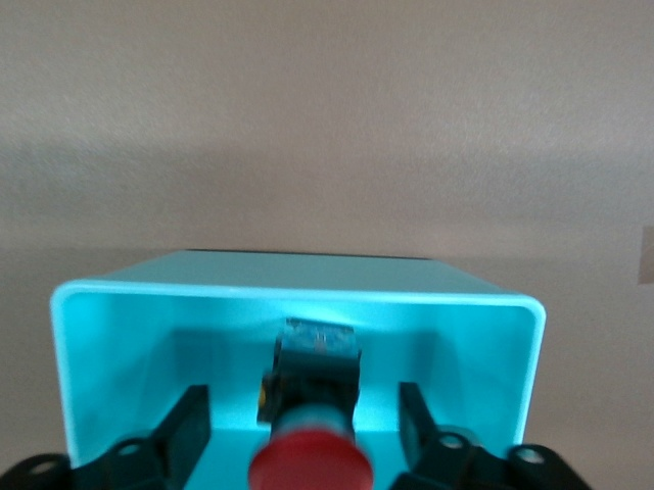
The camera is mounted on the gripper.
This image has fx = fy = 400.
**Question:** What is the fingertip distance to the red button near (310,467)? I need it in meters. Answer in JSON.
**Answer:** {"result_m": 0.063}

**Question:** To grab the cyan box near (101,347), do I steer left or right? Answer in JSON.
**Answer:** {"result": "left"}

